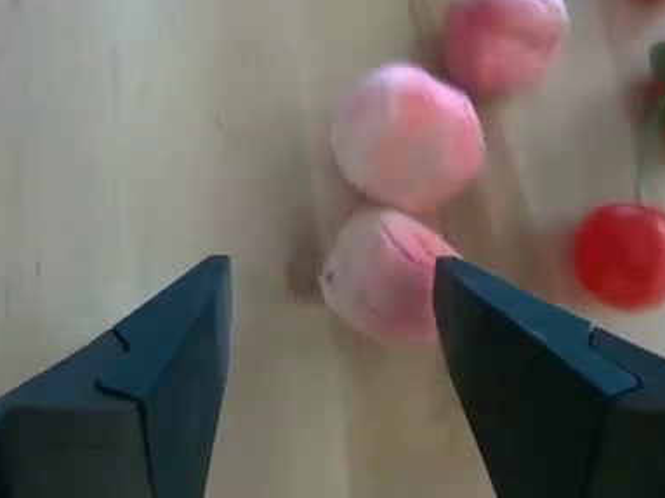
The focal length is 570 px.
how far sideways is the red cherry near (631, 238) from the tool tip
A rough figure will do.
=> Right: 6 centimetres.
